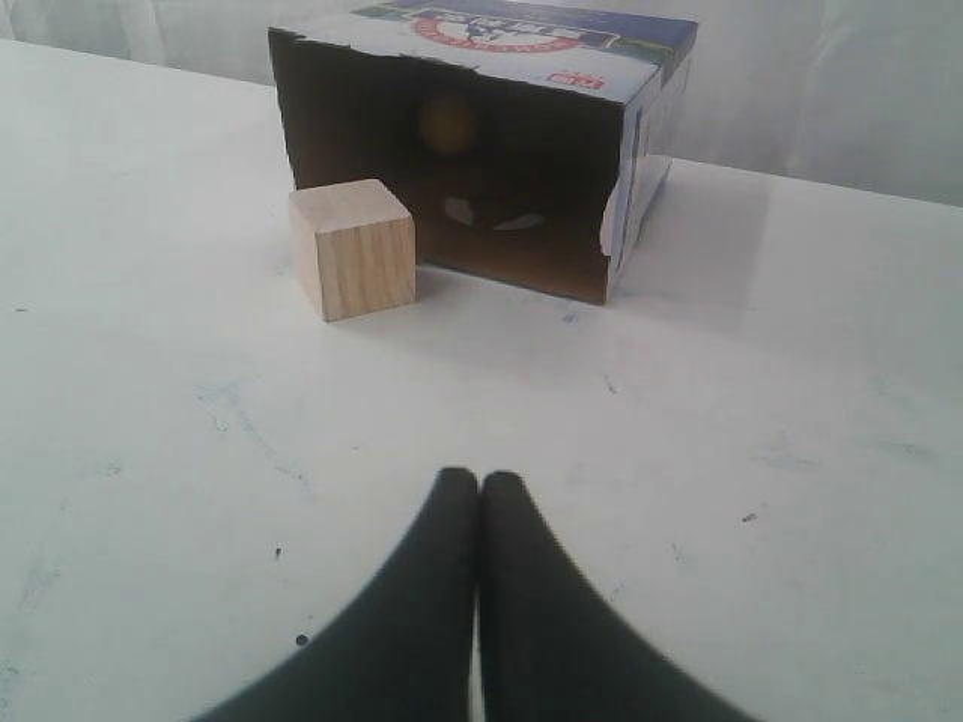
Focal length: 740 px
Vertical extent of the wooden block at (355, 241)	6.1 cm
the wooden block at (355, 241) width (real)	7.7 cm
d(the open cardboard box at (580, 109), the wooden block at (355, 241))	14.7 cm
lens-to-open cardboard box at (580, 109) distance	41.3 cm
